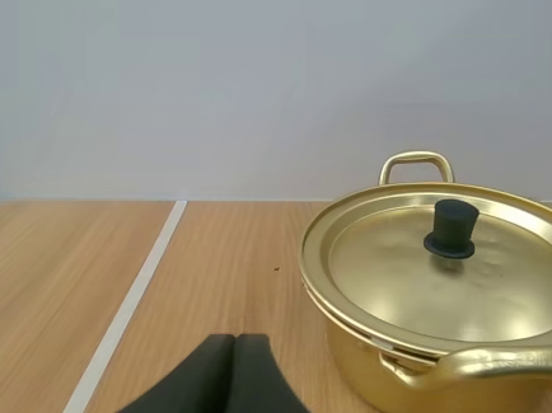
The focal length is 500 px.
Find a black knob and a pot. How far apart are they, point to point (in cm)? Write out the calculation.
Black knob: at (454, 216), depth: about 25.6 cm
Pot: at (463, 295), depth: about 24.2 cm
Offset across the image: about 3.9 cm
Depth offset = 25.6 - 24.2 = 1.4 cm
Straight-line distance = sqrt(offset across the image^2 + depth offset^2) = sqrt(3.9^2 + 1.4^2) = 4.1 cm
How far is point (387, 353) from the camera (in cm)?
22.1
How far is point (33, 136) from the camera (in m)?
0.48
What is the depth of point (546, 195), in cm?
47.3
